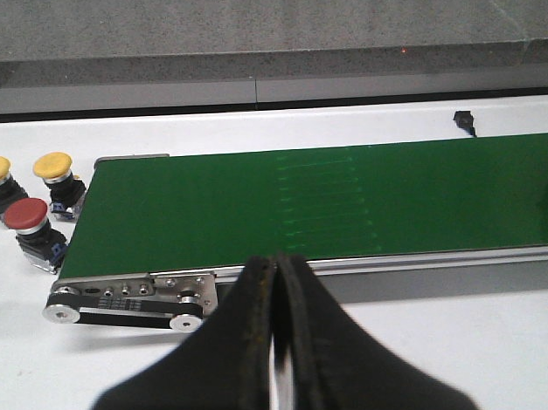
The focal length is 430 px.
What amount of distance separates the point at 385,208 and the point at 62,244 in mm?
324

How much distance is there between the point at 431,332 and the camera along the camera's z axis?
394 mm

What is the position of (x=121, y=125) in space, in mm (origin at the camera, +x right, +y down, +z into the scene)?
(-220, -116, 620)

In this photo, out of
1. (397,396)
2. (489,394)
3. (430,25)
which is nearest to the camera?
(397,396)

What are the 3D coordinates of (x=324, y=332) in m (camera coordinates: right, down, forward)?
(0.009, 0.023, 0.079)

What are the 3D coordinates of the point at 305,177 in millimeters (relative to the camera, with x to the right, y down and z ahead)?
(32, -28, 439)

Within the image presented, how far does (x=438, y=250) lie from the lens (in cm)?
37.0

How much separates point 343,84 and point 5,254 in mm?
478

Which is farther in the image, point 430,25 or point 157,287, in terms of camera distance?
point 430,25

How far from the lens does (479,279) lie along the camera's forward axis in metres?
0.432

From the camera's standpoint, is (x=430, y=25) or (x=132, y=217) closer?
(x=132, y=217)

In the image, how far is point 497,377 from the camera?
36.6 cm

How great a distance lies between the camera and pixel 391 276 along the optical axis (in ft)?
1.434

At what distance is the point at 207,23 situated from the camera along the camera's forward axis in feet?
2.067

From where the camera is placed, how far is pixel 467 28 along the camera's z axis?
604 mm

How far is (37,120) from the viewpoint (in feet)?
2.066

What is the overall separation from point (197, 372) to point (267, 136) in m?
0.545

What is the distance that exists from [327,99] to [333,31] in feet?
0.313

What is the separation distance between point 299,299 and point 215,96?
1.879 ft

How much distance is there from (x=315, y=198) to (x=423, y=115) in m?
0.298

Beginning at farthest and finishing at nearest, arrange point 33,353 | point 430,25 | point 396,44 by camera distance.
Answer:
point 430,25 > point 396,44 > point 33,353

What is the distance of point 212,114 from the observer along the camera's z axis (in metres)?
0.636
